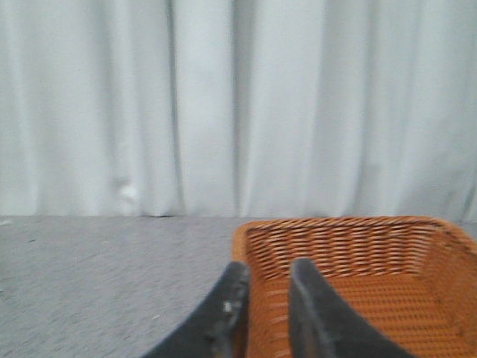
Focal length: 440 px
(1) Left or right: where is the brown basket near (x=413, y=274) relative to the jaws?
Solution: Right, that's it.
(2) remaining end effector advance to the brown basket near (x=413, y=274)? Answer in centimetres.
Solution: Close to 32.1 centimetres.
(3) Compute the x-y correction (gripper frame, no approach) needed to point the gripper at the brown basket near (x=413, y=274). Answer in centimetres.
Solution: The gripper should go 16.4 centimetres right and 18.7 centimetres down.
